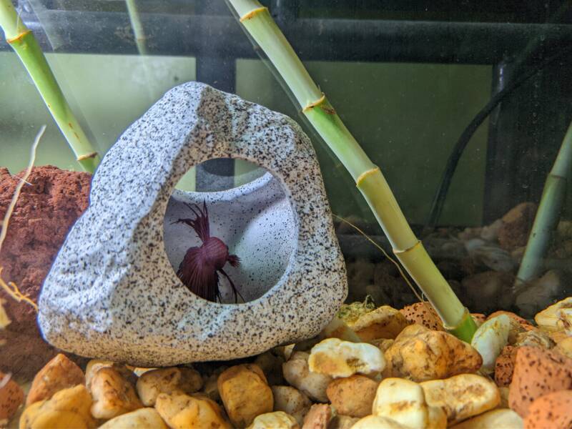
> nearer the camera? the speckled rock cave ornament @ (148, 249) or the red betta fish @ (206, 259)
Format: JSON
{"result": "speckled rock cave ornament"}
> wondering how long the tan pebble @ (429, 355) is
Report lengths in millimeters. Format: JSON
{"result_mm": 33}
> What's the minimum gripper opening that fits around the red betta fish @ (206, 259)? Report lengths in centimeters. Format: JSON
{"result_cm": 2.2}
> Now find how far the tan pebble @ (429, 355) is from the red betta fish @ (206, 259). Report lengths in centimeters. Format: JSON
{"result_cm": 8.9}
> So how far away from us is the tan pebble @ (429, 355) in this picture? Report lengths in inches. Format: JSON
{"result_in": 10.8}
